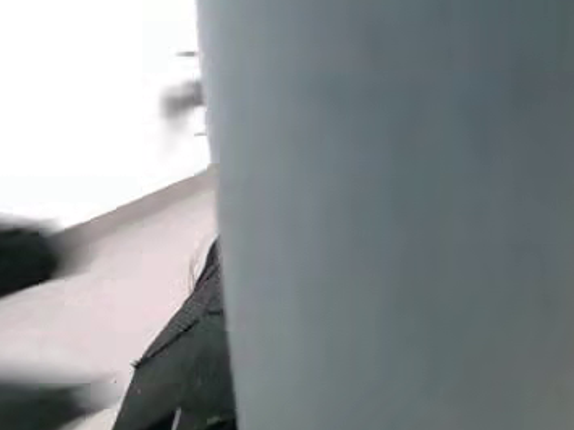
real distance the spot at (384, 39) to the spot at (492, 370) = 28 millimetres
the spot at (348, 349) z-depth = 55 millimetres
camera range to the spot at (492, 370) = 52 millimetres
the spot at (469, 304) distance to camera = 50 millimetres
